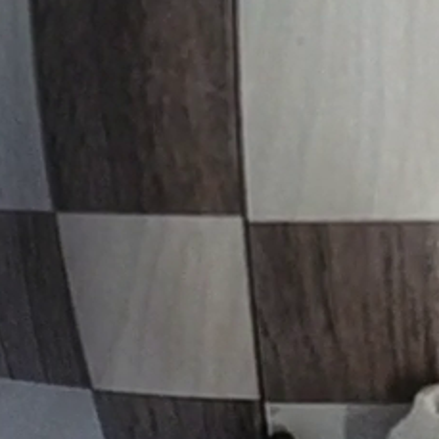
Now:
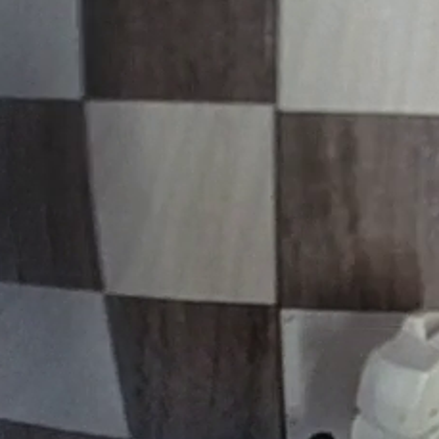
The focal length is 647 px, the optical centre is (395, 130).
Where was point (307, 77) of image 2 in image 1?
[274, 188]
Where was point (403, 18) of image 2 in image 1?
[369, 126]
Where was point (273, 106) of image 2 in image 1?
[242, 217]
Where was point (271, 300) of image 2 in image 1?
[255, 395]
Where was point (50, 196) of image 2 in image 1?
[32, 301]
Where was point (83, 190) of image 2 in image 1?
[62, 296]
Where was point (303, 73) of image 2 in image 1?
[270, 184]
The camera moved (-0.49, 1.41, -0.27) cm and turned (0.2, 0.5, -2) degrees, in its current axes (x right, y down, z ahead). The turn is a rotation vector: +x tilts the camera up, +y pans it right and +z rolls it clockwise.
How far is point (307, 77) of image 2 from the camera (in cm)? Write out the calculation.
Match in image 1: (274, 188)
Lens distortion: small
Without the rotation = (274, 188) rotated by (-0.2, -0.5, 2) degrees = (266, 186)
Parallax in y = 186 - 77 = 109 px
Pixels from centre = 186 - 130 = 56 px
Depth = (focal length * move down - pixels from centre * move ahead) / parallax = (647 * 1.41 - 56 * (-0.27)) / 109 = (912.27 - (-15.12)) / 109 = 927.39 / 109 = 8.5 cm
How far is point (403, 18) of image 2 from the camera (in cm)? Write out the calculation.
Match in image 1: (369, 126)
Lens distortion: small
Without the rotation = (369, 126) rotated by (-0.2, -0.5, 2) degrees = (363, 127)
Parallax in y = 127 - 18 = 109 px
Pixels from centre = 127 - 130 = -3 px
Depth = (focal length * move down - pixels from centre * move ahead) / parallax = (647 * 1.41 - (-3) * (-0.27)) / 109 = (912.27 - 0.81) / 109 = 911.46 / 109 = 8.4 cm
